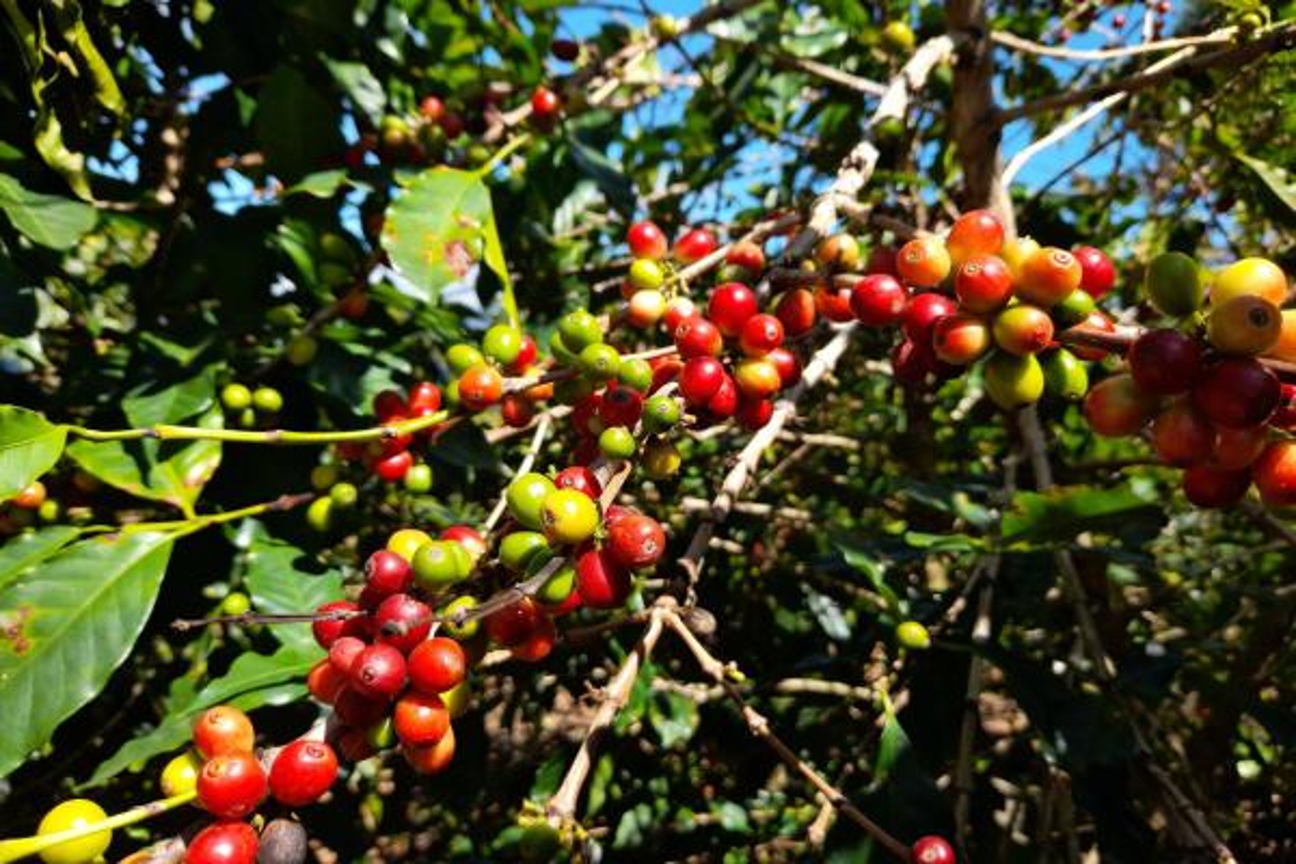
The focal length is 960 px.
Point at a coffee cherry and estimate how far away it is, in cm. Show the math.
Pixel: (1236, 394)
Edge pixels: (1193, 394), (1279, 392)
Size in pixels = sqrt((1279 - 1193)^2 + (394 - 392)^2) = 86 px
Real size ≈ 1.5 cm
Distance from the camera = focal length * real size / size in pixels = 960 * 1.5 / 86 = 16.7 cm
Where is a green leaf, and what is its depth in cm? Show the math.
Pixel: (223, 690)
Edge pixels: (83, 785), (318, 649)
Size in pixels = sqrt((318 - 83)^2 + (785 - 649)^2) = 272 px
Real size ≈ 7.4 cm
Distance from the camera = focal length * real size / size in pixels = 960 * 7.4 / 272 = 26.1 cm
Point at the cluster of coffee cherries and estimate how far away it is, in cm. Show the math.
Pixel: (398, 651)
Edge pixels: (374, 752), (422, 532)
Size in pixels = sqrt((422 - 374)^2 + (752 - 532)^2) = 225 px
Real size ≈ 4.7 cm
Distance from the camera = focal length * real size / size in pixels = 960 * 4.7 / 225 = 20.1 cm
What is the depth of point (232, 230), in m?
0.358
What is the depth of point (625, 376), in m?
0.228
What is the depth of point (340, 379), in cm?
32.3
